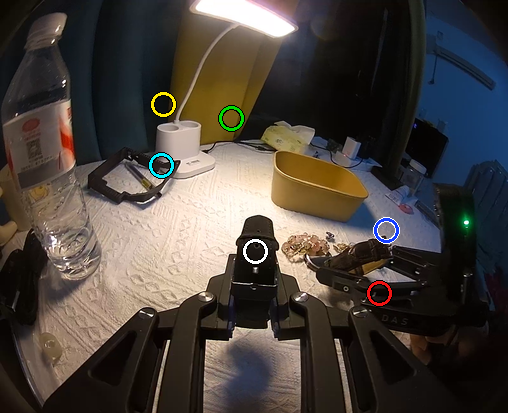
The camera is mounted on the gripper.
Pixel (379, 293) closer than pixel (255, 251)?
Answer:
no
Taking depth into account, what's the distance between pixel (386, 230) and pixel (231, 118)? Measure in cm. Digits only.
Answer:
41.9
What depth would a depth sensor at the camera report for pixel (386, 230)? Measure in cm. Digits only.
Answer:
30.9
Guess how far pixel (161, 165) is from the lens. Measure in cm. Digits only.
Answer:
29.8
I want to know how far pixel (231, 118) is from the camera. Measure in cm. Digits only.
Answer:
43.6
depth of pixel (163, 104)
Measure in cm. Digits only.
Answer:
33.4
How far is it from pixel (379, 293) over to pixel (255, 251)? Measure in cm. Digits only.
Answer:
11.6
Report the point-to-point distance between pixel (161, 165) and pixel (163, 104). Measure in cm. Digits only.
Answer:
15.0
